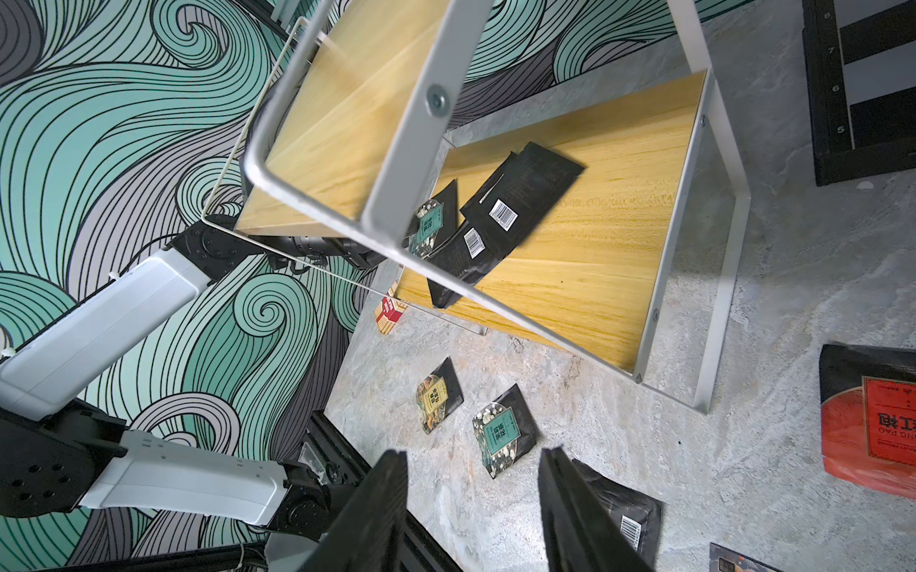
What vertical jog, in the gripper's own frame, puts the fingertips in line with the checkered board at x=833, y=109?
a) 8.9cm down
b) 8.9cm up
b
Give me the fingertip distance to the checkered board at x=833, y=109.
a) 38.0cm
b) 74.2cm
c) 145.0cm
a
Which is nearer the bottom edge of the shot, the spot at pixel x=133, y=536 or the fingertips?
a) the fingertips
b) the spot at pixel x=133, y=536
b
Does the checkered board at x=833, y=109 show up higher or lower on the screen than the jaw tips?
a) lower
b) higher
b
